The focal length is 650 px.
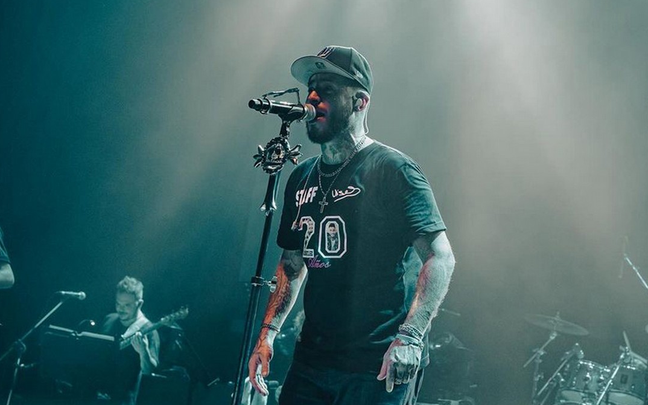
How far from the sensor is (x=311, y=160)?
9.67 ft

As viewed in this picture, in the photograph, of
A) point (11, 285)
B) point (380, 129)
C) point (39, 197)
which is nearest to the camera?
point (11, 285)

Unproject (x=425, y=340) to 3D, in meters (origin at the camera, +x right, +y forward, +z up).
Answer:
(0.37, 2.40, -0.50)

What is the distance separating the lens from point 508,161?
26.1 feet

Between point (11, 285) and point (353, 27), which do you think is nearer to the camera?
point (11, 285)

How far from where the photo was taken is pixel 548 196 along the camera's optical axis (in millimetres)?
8081

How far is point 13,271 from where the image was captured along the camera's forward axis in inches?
255

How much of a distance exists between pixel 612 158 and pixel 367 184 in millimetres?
6023

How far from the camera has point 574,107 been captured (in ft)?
24.9

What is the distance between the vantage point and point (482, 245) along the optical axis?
8307 mm

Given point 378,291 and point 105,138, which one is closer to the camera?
point 378,291

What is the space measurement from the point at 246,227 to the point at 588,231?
4177 mm

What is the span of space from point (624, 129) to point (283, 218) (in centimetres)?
605

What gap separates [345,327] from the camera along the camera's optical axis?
239cm

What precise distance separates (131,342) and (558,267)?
5.26m

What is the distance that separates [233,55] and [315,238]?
5326 millimetres

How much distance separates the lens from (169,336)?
6.47 m

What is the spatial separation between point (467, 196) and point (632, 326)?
8.44ft

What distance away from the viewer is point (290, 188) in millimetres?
2886

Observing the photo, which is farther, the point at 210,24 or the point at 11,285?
the point at 210,24

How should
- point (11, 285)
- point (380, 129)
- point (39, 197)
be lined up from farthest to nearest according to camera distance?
point (380, 129) → point (39, 197) → point (11, 285)

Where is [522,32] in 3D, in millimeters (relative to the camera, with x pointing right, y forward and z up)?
(2242, 7364, 1921)

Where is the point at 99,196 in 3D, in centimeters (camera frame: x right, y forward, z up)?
(-245, 710, 6)
